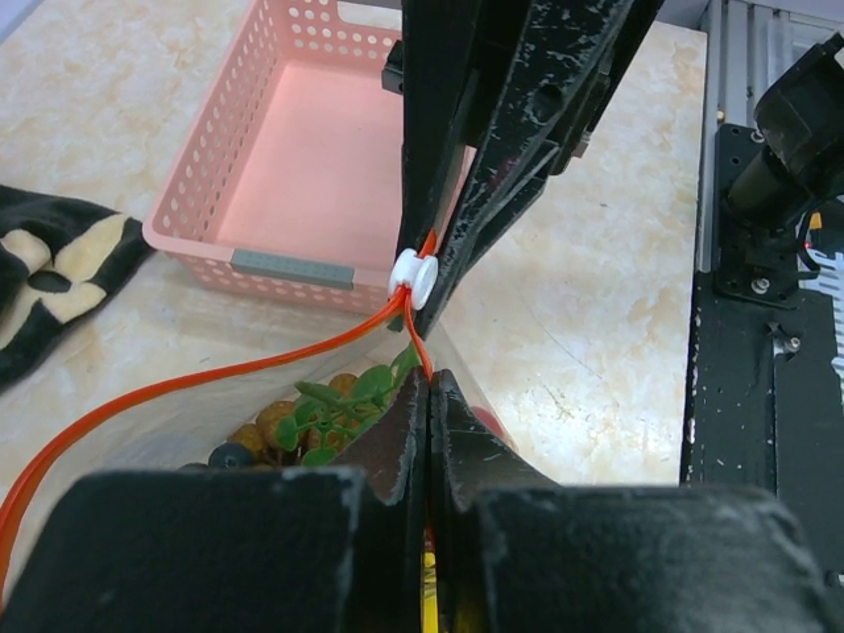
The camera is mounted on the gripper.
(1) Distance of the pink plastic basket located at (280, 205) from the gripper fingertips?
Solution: Approx. 34.4 centimetres.
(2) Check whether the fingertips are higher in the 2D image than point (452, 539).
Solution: Yes.
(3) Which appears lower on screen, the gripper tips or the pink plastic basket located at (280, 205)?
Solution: The gripper tips.
